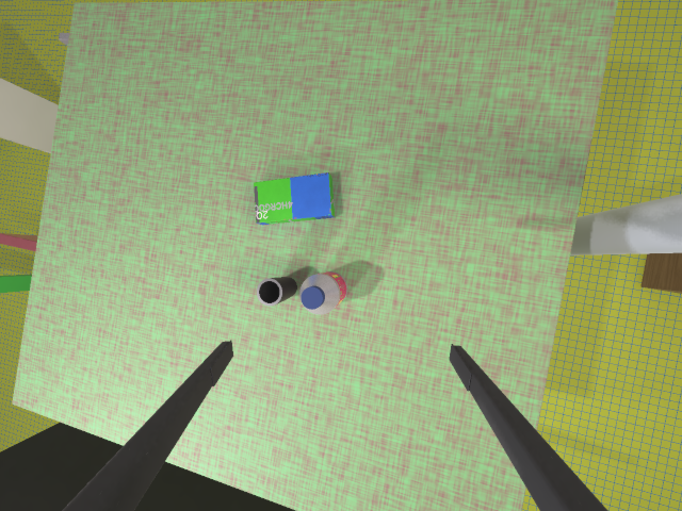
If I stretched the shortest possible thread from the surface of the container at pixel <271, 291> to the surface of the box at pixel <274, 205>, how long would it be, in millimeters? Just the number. 99
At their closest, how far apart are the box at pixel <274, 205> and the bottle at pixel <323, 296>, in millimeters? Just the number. 96
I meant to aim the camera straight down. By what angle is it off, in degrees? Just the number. 10
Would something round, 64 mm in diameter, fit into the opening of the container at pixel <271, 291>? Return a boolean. false
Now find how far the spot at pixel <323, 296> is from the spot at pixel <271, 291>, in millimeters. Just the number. 141
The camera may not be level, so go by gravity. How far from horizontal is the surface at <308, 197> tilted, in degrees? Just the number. 0
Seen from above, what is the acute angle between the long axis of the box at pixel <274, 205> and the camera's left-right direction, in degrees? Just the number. 4
